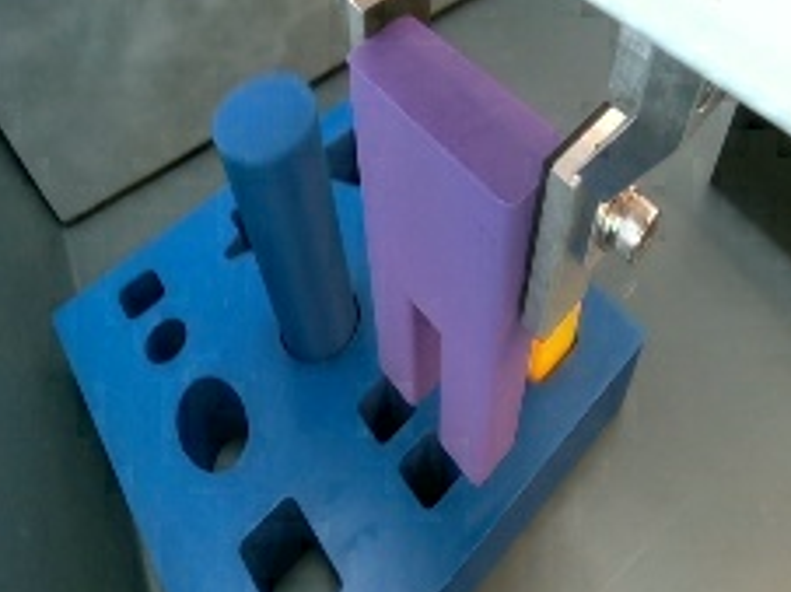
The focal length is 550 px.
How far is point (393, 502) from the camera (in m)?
0.245
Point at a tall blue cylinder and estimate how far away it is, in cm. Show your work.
Location: (267, 141)
Edges: (245, 233), (332, 204)
Apparent size = √((332 − 245)² + (233 − 204)²) = 92 px
Real size ≈ 3.7 cm
Distance from the camera = focal length × real size ÷ apparent size = 550 × 3.7 ÷ 92 = 22.1 cm
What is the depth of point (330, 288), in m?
0.256
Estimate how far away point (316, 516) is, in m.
0.244
